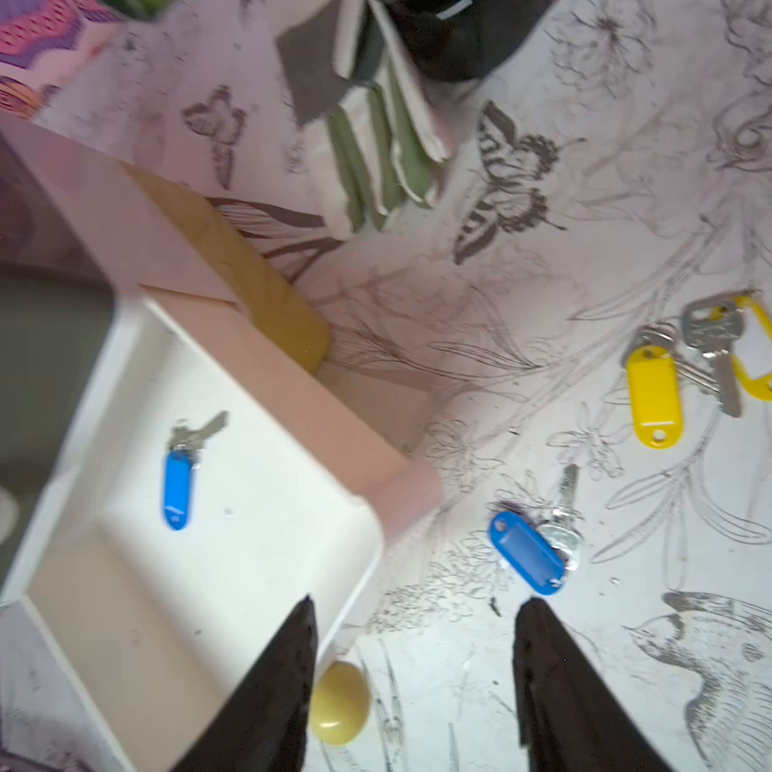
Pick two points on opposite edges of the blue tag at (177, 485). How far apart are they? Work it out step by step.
Real size ~ 4.8 cm
Edge pixels: (174, 529), (181, 450)
Size in pixels = sqrt((181 - 174)**2 + (529 - 450)**2) = 79 px
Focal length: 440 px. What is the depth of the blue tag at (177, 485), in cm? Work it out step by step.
Depth = focal length * real size / size in pixels = 440 * 4.8 / 79 = 26.7 cm
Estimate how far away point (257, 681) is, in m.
0.07
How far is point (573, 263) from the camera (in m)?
0.24
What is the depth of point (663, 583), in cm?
22.0
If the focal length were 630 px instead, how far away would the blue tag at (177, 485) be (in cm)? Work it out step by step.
Depth = focal length * real size / size in pixels = 630 * 4.8 / 79 = 38.3 cm
